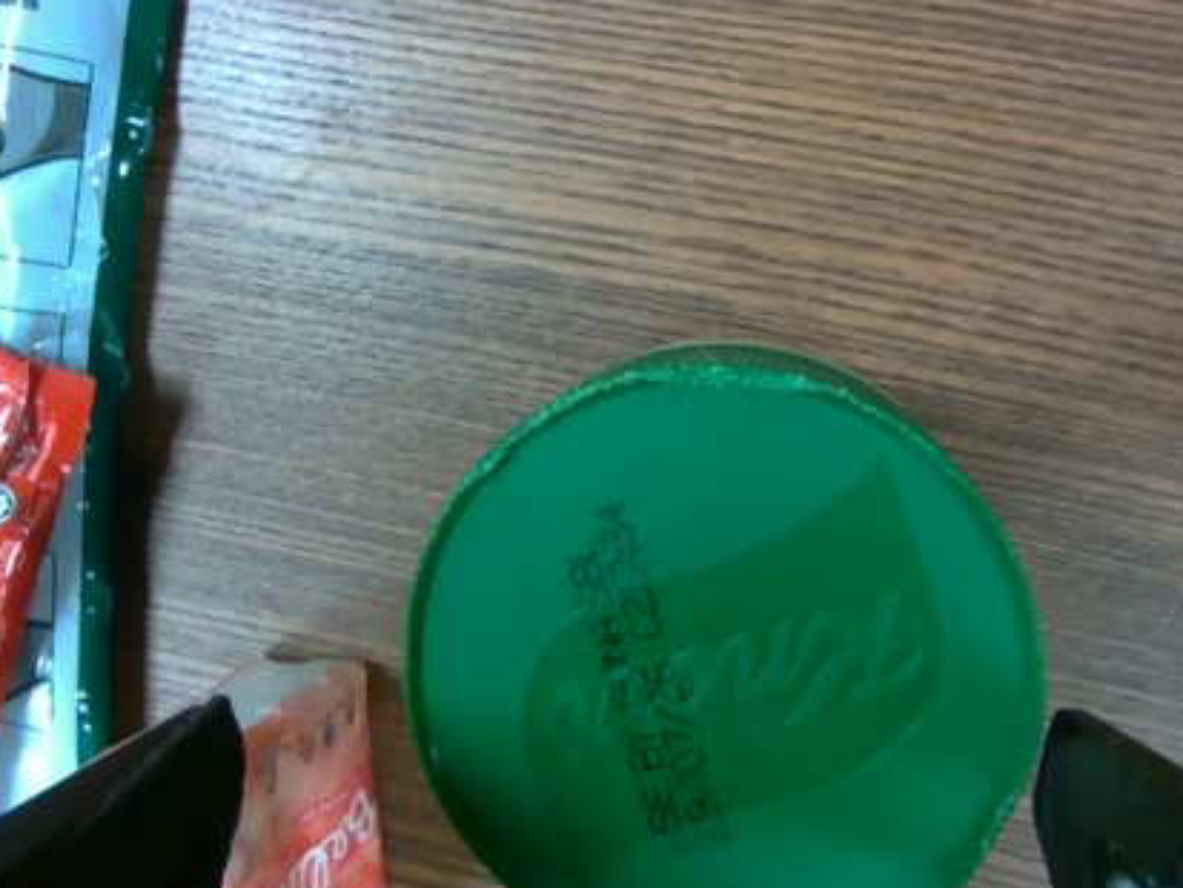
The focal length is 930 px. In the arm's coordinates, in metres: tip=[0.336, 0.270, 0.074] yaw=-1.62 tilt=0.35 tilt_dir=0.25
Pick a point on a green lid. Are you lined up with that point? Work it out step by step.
Green lid: pixel (726, 688)
Where the gripper would land: (636, 754)
Offset right in the image ≈ 0.010 m
Offset up in the image ≈ 0.009 m
Image right, in the arm's axes = (cos(yaw), sin(yaw)) = (cos(-1.62), sin(-1.62)) = (-0.049, -0.999)
Image up, in the arm's axes = (-sin(yaw), cos(yaw)) = (0.999, -0.049)
Move = offset right × image right + offset up × image up = 0.010 × (-0.049, -0.999) + 0.009 × (0.999, -0.049) = (0.009, -0.010) m
Goal = tip + move = (0.336, 0.270) + (0.009, -0.010) = (0.345, 0.260) m
Length of the move = √(0.009² + (-0.010)²) = 0.013 m
Lined up (within 0.02 m)? 0.013 < 0.02, so yes
